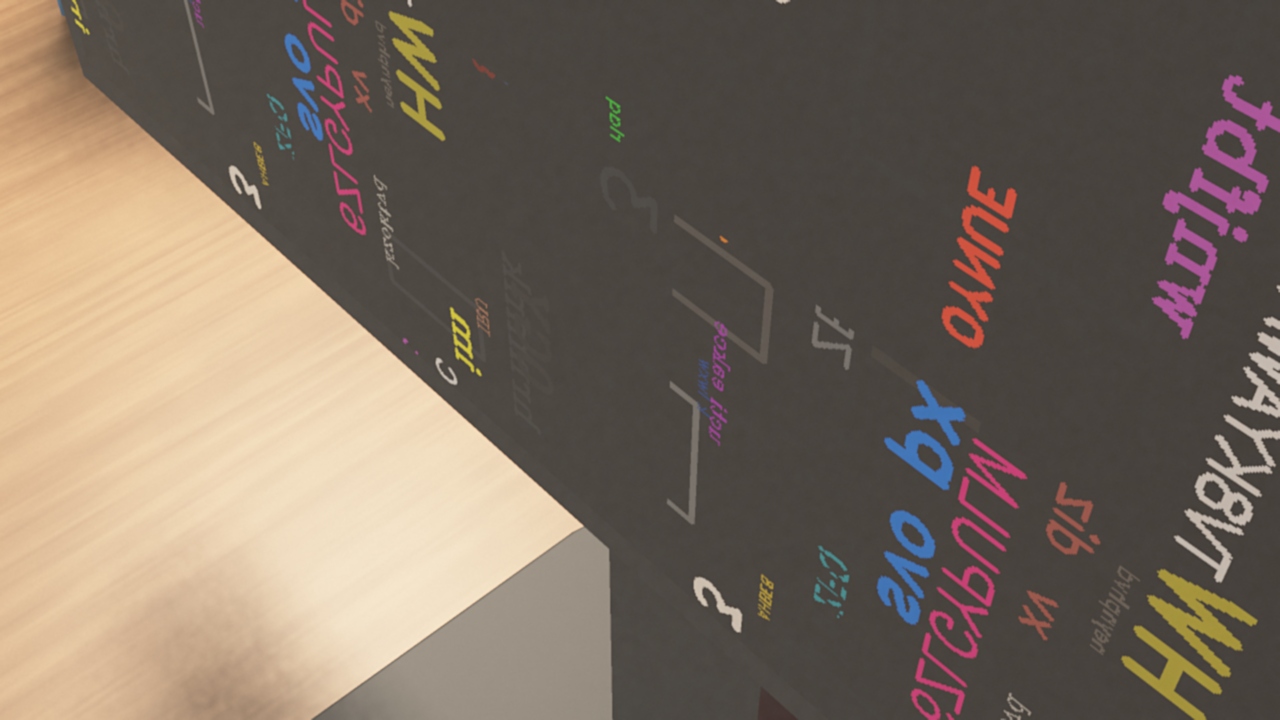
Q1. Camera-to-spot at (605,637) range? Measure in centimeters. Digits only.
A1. 54

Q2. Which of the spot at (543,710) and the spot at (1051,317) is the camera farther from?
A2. spot at (543,710)

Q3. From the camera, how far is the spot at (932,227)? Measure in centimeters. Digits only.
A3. 24

